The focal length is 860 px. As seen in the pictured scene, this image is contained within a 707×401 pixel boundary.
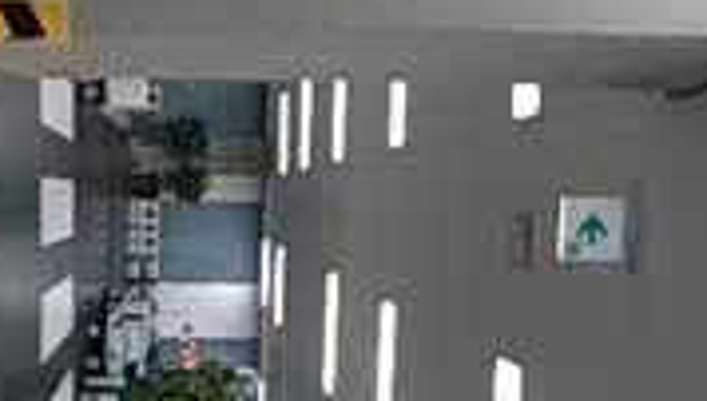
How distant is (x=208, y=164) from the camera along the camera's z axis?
1137.3cm

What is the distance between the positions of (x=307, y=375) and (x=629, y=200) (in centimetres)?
741.8

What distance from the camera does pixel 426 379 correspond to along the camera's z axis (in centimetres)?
578.8

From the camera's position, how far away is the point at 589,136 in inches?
146.84

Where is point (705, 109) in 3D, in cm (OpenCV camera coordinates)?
(106.2, -26.9, 297.8)

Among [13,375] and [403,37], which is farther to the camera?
[13,375]

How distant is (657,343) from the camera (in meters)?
3.145

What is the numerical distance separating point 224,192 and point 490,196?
697.2cm

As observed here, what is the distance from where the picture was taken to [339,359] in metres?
8.697

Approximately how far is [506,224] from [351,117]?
4260mm

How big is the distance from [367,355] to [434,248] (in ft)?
6.515

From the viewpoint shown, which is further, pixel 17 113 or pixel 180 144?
pixel 180 144

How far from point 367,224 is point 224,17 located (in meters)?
5.650

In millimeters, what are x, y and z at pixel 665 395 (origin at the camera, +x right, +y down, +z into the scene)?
(1021, 659, 3066)

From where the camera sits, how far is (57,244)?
7.143 m

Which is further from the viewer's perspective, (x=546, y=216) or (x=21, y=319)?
(x=21, y=319)

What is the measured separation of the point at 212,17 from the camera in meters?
2.086

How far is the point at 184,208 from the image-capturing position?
11304 millimetres

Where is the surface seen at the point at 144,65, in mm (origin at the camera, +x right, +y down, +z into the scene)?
(-614, -399, 2521)

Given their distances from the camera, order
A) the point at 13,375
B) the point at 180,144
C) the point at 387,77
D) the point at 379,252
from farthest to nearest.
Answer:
1. the point at 180,144
2. the point at 379,252
3. the point at 13,375
4. the point at 387,77

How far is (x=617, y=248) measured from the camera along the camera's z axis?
3.275m

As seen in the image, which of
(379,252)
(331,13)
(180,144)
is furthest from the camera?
(180,144)

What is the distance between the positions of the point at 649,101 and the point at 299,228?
7.384 meters
